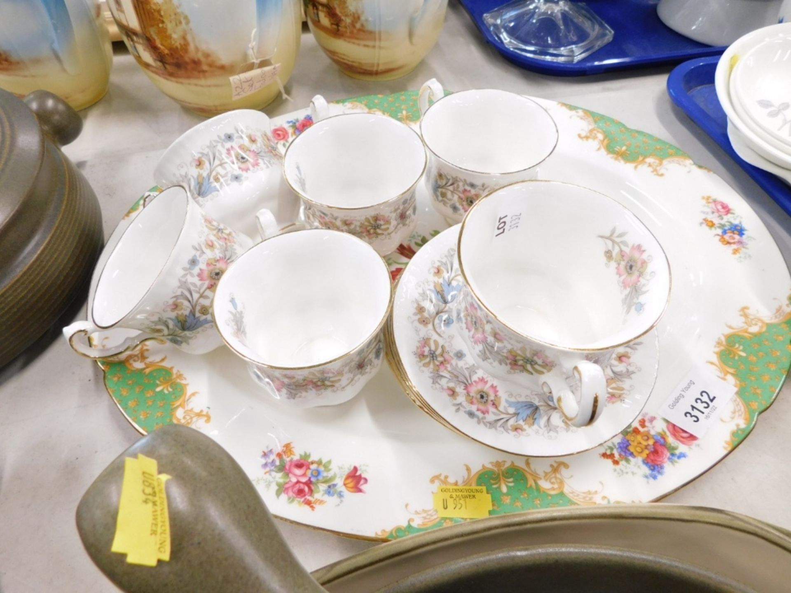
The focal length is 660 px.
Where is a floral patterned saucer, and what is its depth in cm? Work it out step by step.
Pixel: (482, 391)
Edge pixels: (394, 316), (619, 432)
Apparent size = sqrt((619 - 394)^2 + (432 - 316)^2) = 253 px
Actual size: about 11.2 cm
Depth = focal length * actual size / apparent size = 660 * 11.2 / 253 = 29.2 cm
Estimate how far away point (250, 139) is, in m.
0.365
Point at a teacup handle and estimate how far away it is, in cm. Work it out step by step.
Pixel: (97, 353)
Edge pixels: (63, 336), (160, 337)
Apparent size = sqrt((160 - 63)^2 + (337 - 336)^2) = 97 px
Actual size: about 4.5 cm
Depth = focal length * actual size / apparent size = 660 * 4.5 / 97 = 30.6 cm
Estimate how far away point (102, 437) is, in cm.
32.5
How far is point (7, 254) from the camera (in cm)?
30.3
